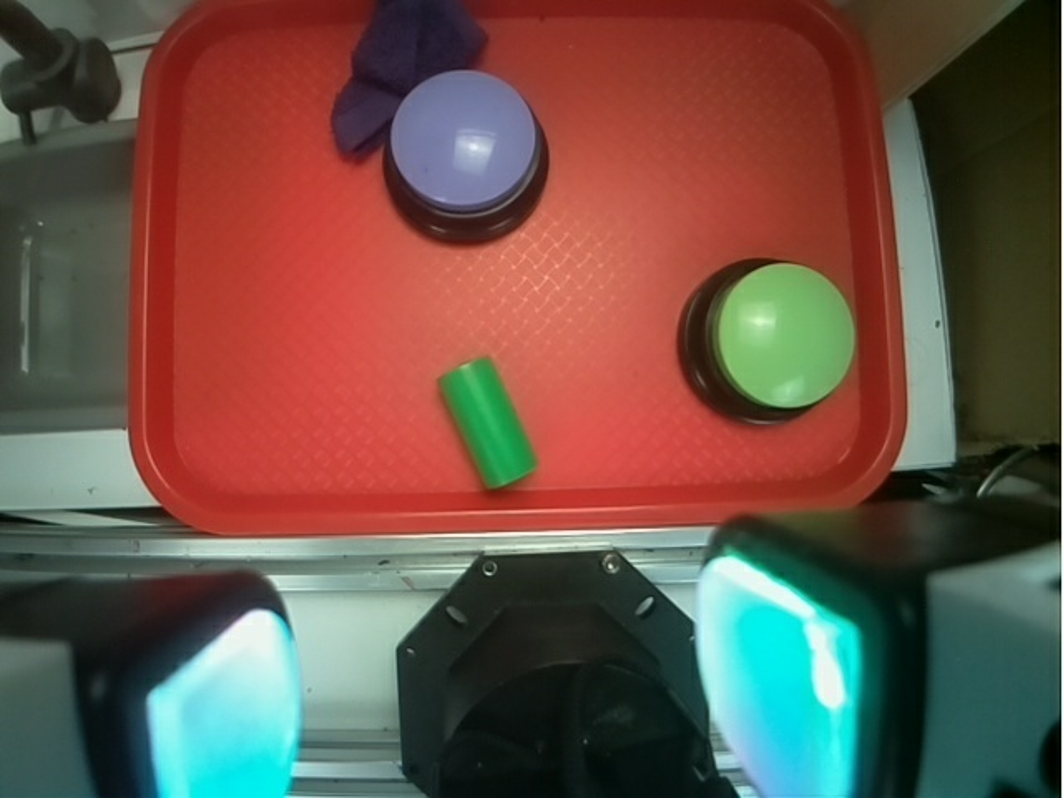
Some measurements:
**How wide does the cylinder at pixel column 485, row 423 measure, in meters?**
0.030 meters

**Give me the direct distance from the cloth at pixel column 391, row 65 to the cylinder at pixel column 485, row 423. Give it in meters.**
0.192 meters

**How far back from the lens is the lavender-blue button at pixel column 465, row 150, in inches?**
10.1 inches

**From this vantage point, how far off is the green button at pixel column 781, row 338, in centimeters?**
26.5 centimeters

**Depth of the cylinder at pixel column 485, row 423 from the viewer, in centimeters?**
26.9 centimeters

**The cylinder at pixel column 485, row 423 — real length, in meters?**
0.063 meters

